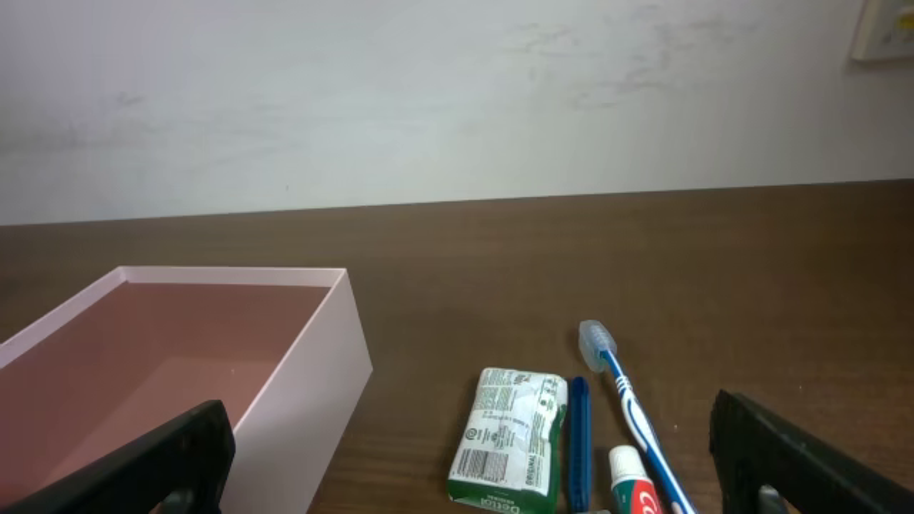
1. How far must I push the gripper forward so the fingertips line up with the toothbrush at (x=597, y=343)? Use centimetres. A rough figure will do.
20 centimetres
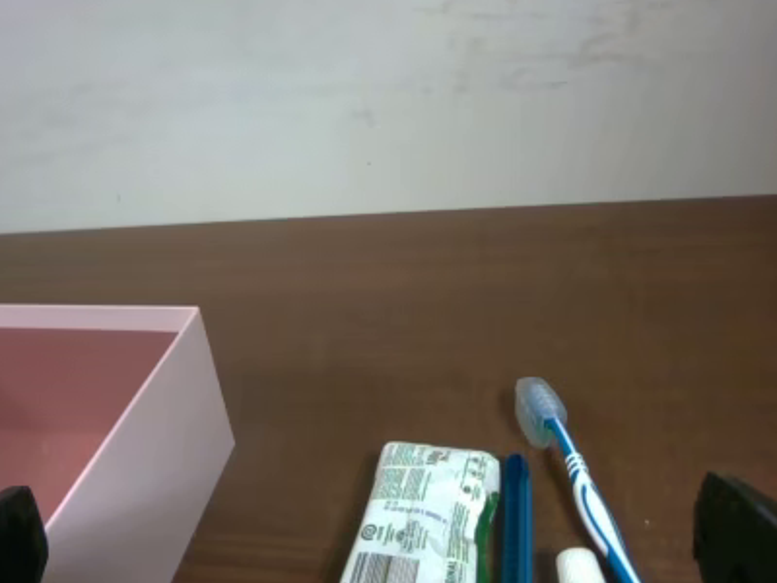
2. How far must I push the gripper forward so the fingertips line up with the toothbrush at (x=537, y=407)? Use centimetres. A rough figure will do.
20 centimetres
